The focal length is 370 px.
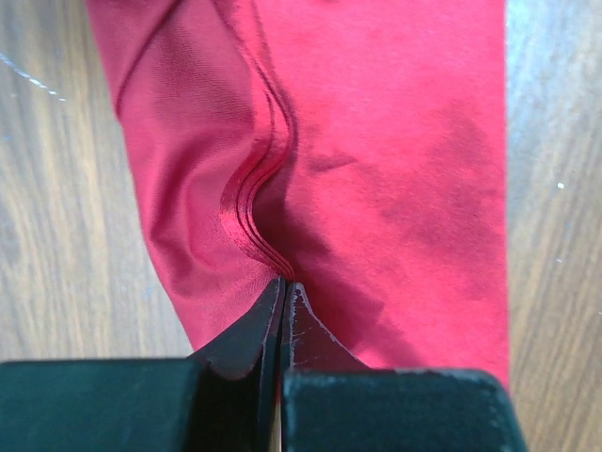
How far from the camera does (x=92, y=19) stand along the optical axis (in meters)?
0.150

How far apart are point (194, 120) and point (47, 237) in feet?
0.376

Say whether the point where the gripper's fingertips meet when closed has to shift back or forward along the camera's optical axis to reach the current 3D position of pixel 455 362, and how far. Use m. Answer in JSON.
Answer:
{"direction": "forward", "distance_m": 0.025}

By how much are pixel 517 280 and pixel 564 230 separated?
3.0 cm

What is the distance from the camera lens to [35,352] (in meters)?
0.224

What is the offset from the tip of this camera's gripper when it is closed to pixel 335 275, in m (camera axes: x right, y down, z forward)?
(0.021, -0.003, 0.021)

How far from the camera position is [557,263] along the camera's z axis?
0.546 ft

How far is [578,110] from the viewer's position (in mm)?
146

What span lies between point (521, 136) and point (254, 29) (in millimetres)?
118

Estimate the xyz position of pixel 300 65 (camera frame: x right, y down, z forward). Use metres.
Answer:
(-0.003, -0.066, 0.147)

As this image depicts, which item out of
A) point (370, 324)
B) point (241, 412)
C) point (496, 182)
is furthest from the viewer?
point (370, 324)

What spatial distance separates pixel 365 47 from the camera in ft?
0.466

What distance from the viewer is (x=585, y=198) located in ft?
0.513

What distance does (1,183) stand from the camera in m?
0.190

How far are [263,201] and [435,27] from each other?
0.320 feet

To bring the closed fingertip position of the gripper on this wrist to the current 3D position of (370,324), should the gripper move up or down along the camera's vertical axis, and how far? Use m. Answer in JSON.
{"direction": "down", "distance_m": 0.021}

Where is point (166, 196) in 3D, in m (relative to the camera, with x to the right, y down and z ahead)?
(-0.062, -0.014, 0.160)

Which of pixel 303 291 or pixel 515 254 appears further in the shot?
pixel 515 254

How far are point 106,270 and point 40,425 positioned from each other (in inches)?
7.49

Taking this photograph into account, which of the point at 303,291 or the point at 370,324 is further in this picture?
the point at 370,324

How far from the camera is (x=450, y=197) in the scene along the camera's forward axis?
0.511 ft

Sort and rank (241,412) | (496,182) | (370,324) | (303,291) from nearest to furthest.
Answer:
(241,412)
(303,291)
(496,182)
(370,324)

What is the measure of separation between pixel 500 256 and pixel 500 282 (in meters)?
0.012

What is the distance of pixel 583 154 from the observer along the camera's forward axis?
15.1cm

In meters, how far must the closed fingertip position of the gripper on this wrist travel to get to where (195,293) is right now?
0.044

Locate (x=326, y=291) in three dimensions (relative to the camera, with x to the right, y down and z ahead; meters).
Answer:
(0.009, 0.029, 0.172)
